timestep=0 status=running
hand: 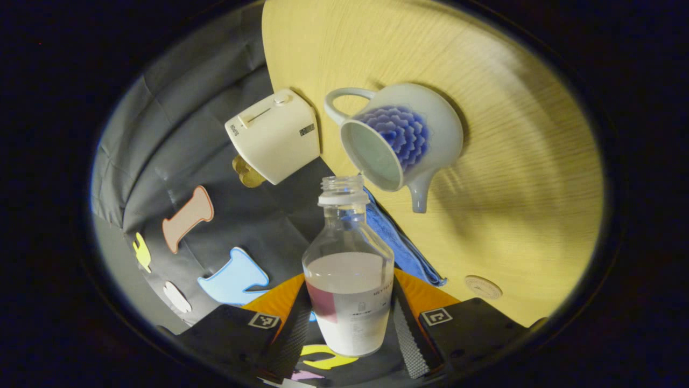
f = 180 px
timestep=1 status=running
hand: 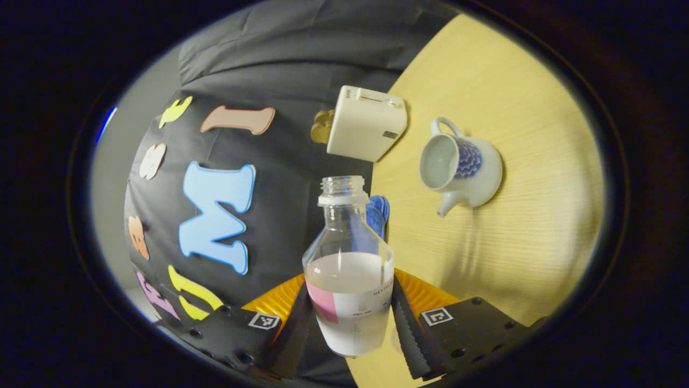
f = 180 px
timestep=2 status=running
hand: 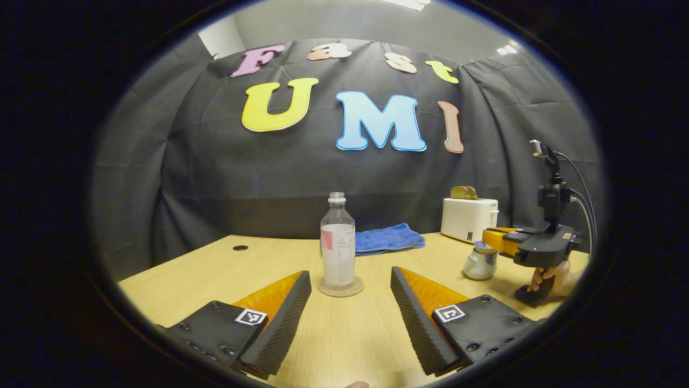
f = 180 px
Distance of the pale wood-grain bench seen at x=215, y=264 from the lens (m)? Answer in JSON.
{"value_m": 0.370}
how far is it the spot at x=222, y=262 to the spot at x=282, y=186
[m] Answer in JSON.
{"value_m": 0.378}
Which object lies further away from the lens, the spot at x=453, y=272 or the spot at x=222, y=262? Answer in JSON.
{"value": "spot at x=222, y=262"}
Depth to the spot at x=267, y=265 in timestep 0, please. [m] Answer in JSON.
{"value_m": 0.431}
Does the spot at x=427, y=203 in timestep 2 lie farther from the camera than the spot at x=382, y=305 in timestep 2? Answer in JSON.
{"value": true}
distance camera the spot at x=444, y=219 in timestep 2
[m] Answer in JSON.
{"value_m": 0.612}
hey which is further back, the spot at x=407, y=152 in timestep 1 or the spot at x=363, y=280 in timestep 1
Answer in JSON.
{"value": "spot at x=407, y=152 in timestep 1"}
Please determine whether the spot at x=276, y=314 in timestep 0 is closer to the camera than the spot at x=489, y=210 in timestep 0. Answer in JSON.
{"value": true}
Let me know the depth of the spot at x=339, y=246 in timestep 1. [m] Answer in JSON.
{"value_m": 0.096}
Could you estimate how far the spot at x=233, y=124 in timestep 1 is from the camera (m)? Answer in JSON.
{"value_m": 0.462}
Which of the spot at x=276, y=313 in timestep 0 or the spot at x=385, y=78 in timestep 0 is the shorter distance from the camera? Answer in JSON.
{"value": "spot at x=276, y=313 in timestep 0"}
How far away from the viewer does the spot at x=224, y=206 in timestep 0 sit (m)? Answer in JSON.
{"value_m": 0.405}
